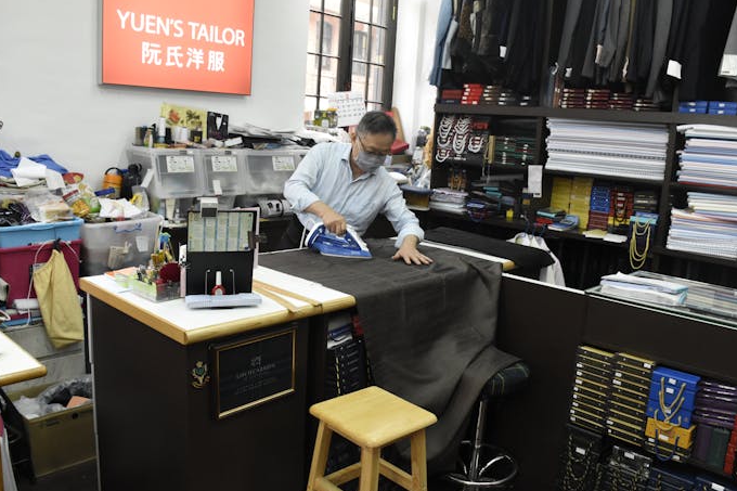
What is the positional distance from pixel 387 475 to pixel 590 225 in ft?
8.56

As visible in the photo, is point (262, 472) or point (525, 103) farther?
point (525, 103)

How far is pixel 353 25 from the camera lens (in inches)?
225

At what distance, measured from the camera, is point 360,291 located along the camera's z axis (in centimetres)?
232

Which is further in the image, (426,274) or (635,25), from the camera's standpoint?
(635,25)

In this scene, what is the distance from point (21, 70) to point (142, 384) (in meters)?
2.36

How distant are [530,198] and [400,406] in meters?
2.58

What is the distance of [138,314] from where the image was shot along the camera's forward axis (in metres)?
1.97

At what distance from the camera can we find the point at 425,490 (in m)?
2.00

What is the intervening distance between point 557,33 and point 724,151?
1.30 metres

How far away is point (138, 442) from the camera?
212 cm

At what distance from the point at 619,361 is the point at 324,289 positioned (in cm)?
107

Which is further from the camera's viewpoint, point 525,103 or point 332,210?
point 525,103

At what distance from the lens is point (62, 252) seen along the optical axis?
3210 mm

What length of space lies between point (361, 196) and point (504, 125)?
183 centimetres

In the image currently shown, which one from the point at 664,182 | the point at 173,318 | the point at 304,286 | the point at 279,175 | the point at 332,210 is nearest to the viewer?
the point at 173,318

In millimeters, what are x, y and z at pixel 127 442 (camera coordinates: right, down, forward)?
(-786, 643, 2176)

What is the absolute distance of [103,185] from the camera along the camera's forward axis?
12.9 ft

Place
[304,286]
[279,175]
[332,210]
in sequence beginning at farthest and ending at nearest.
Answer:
[279,175] → [332,210] → [304,286]

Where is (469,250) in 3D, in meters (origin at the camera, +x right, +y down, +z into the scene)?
(0.47, 0.03, 3.11)

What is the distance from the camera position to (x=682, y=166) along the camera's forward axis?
358cm

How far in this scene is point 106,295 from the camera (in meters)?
2.12

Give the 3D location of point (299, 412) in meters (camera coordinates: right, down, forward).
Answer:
(-0.22, 0.54, 2.18)
